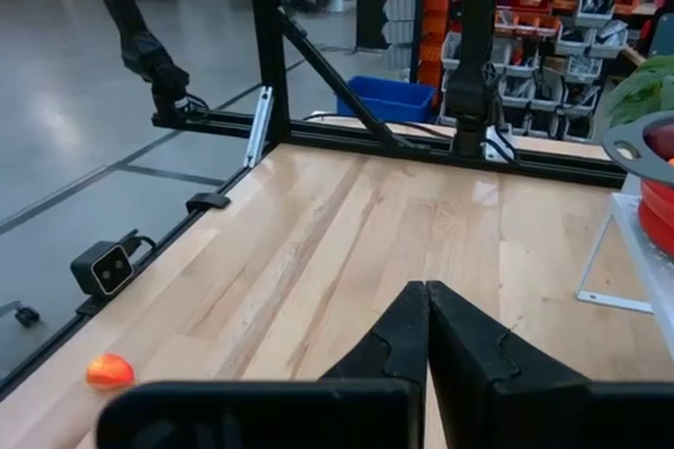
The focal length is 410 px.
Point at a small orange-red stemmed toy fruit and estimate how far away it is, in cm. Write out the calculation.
Position in the image: (109, 370)
Opposite edges: (111, 354), (111, 389)
Apparent span = 389 - 354 = 35 px
Physical span ≈ 3.0 cm
Distance from the camera = focal length · physical span / apparent span = 410 · 3.0 / 35 = 35.1 cm
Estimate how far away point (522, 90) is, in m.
2.204
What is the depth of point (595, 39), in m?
2.004
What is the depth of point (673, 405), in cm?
3.4
